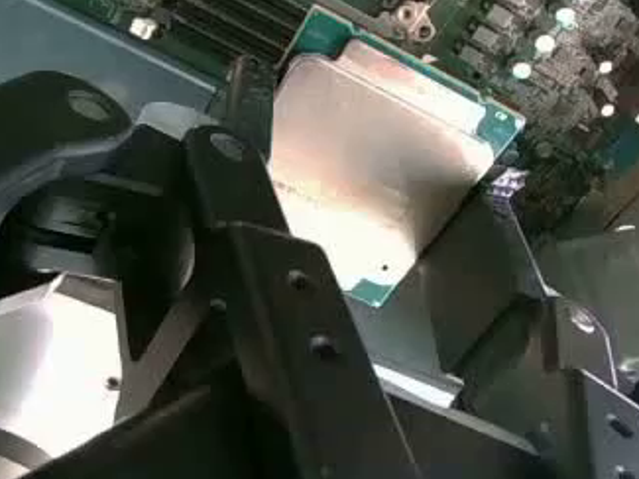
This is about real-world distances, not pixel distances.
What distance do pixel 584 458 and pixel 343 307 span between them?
0.102ft

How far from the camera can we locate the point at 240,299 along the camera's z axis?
83 mm

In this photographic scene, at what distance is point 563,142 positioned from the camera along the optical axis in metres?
0.365

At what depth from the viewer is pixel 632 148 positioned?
35.5cm

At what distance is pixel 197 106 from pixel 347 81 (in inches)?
7.52

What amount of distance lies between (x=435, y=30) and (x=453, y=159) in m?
0.195

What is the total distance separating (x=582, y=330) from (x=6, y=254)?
8.3 cm

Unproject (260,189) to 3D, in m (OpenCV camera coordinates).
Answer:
(-0.008, -0.007, 0.105)

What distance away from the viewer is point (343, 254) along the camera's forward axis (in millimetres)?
162

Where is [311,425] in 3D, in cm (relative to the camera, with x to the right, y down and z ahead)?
(-0.1, 1.6, 6.9)

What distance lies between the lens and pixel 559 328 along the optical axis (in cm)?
11.5

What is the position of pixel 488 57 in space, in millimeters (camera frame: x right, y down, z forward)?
(74, -80, 338)

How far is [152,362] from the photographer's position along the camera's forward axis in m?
0.100

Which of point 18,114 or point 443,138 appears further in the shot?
point 443,138

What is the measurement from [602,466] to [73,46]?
280 mm

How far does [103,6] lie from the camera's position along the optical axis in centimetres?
32.5

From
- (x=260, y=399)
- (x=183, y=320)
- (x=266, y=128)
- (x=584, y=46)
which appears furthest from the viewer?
(x=584, y=46)

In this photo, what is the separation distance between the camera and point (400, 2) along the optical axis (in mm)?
319

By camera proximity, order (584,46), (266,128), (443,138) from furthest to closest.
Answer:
(584,46) → (443,138) → (266,128)

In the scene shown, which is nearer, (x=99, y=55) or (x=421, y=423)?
(x=421, y=423)

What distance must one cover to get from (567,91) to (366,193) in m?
0.225

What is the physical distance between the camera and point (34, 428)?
40.9 centimetres
